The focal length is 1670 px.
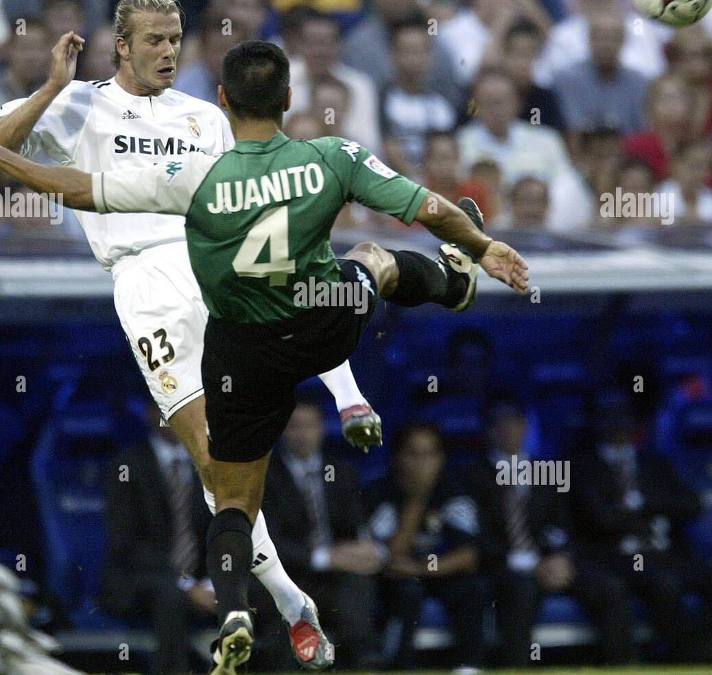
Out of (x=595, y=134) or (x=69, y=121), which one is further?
(x=595, y=134)

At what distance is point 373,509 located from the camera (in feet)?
33.3

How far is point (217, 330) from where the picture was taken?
22.3ft

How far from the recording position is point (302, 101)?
36.0 ft

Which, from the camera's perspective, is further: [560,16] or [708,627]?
[560,16]

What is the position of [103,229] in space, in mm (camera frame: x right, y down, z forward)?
(-1120, -477, 7384)

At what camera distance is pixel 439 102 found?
442 inches

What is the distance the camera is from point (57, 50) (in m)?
6.98

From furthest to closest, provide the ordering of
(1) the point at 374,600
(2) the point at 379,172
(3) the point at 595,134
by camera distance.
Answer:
(3) the point at 595,134 > (1) the point at 374,600 > (2) the point at 379,172

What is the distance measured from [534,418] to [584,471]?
2.00 feet

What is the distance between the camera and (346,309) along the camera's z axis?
6765 mm

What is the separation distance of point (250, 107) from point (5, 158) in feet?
3.21

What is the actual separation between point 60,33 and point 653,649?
541 cm

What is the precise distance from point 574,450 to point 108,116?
4356 millimetres

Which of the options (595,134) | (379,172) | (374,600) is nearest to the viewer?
(379,172)

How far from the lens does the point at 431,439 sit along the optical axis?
10285mm

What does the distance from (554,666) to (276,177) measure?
4562 millimetres

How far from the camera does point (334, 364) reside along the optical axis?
6.87 m

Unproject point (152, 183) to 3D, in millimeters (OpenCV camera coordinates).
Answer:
(-797, -602, 6532)

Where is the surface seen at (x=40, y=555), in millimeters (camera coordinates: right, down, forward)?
(-1864, 1286, 9863)

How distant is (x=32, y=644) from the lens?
9.41 metres

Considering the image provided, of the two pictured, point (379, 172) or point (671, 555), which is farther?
point (671, 555)

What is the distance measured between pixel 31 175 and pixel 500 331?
488 cm
